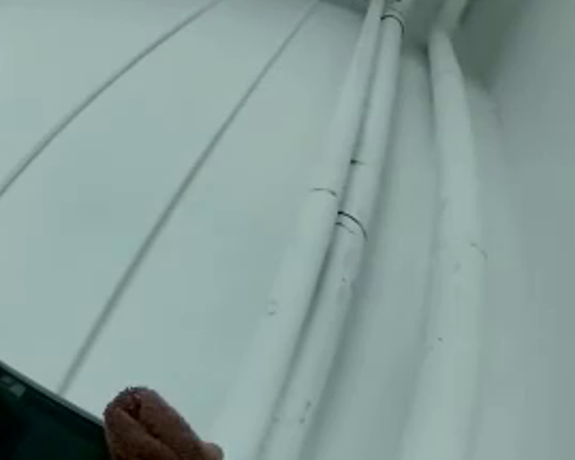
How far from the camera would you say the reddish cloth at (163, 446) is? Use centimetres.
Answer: 7.6 cm
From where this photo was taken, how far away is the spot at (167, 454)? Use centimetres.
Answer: 7.5 cm
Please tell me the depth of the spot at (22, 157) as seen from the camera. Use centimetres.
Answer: 48.1 cm
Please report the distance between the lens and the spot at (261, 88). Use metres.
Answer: 0.746 m
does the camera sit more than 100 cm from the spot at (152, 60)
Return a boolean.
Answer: False
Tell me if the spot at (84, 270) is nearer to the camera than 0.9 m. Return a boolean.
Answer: True
